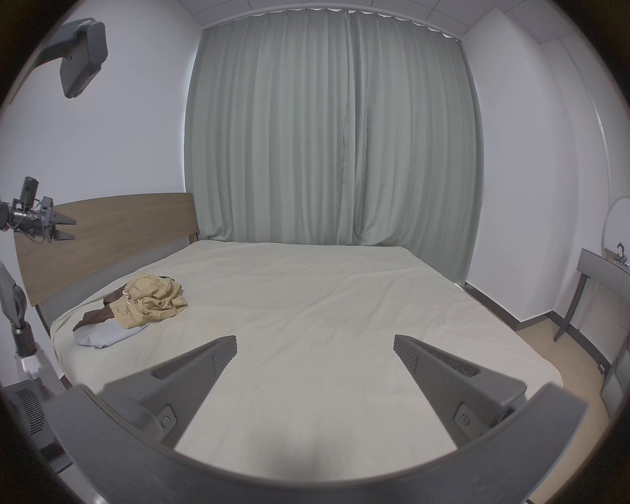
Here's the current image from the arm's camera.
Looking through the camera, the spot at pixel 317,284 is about 0.8 meters away.
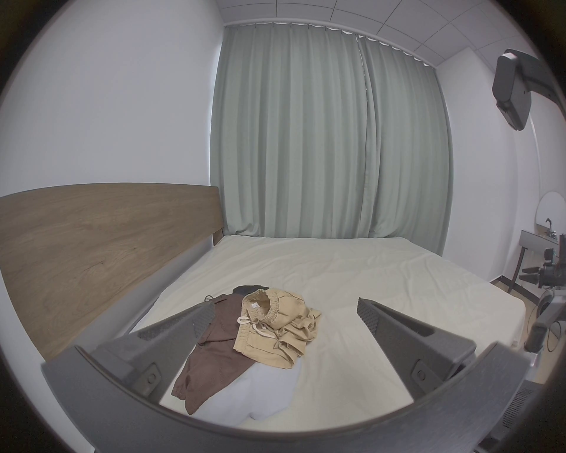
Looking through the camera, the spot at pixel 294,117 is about 1.2 meters away.
